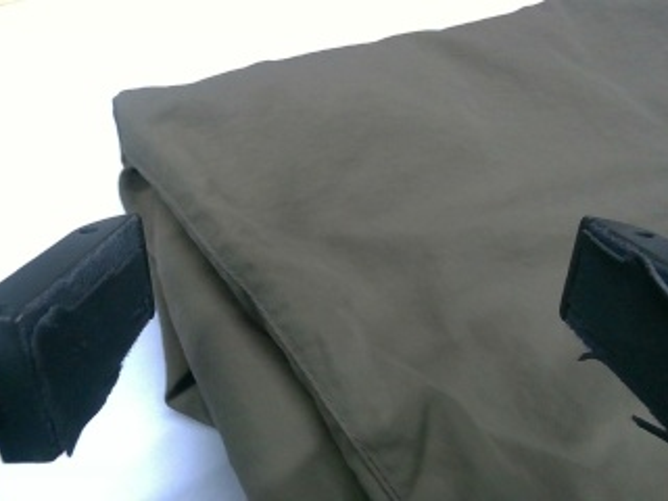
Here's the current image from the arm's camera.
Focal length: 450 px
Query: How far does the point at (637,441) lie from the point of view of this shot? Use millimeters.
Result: Roughly 109 mm from the viewpoint.
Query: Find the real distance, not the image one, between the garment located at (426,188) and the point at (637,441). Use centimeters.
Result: Best guess: 8.9 cm.
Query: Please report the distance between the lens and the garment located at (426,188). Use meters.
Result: Somewhere near 0.152 m.
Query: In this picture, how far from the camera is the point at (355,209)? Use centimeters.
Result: Approximately 14.3 cm.
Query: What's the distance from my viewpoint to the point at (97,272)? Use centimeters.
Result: That's 7.3 cm.
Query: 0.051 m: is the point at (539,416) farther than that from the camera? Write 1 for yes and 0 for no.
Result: 1
